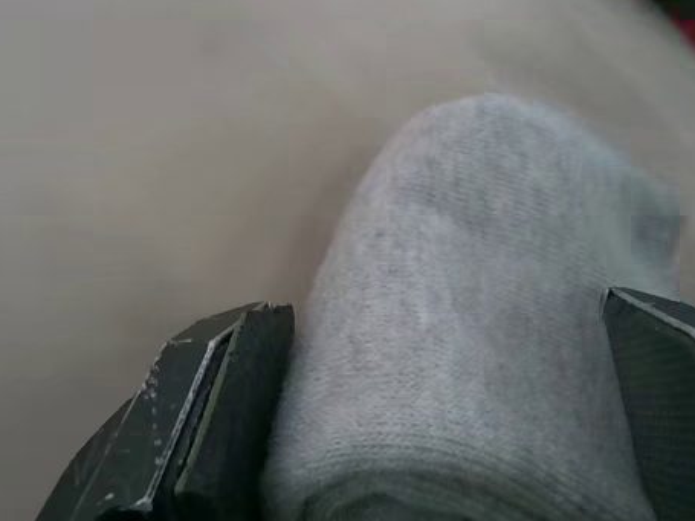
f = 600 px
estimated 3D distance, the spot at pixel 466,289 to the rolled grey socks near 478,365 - 1.8 cm.
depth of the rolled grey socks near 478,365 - 8.3 cm.
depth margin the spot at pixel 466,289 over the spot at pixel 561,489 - 2.4 cm.
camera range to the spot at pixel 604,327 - 10.2 cm.
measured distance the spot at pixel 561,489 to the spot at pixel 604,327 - 3.8 cm.
